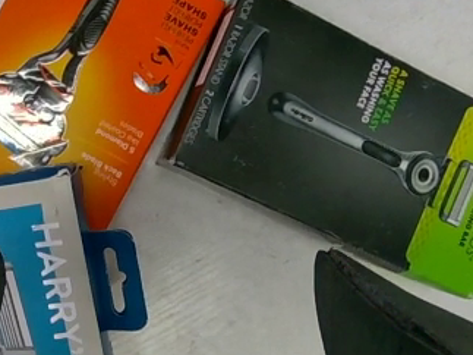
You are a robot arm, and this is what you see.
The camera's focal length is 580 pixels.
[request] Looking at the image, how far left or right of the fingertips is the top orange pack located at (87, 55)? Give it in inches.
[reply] left: 1.8 inches
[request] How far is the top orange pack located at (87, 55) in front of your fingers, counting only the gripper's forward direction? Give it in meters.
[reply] 0.158 meters
